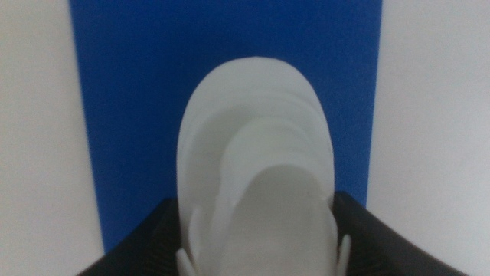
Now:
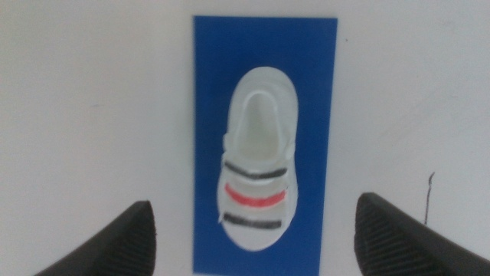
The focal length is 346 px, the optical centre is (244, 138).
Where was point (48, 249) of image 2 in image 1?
out of view
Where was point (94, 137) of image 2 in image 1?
out of view
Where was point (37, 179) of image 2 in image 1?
out of view
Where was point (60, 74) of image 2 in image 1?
out of view
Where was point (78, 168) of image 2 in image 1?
out of view
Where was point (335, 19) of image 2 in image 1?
out of view
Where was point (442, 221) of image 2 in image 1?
out of view
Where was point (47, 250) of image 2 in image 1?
out of view
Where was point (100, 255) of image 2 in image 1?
on the gripper
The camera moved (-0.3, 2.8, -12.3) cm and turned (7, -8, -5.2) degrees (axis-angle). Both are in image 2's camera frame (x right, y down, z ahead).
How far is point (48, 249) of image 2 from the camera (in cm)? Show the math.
Match in image 1: out of view, so can't triangulate
Depth by eye ≈ 28.2 cm
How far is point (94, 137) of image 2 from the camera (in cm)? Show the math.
Match in image 1: out of view, so can't triangulate
Depth by eye ≈ 26.3 cm
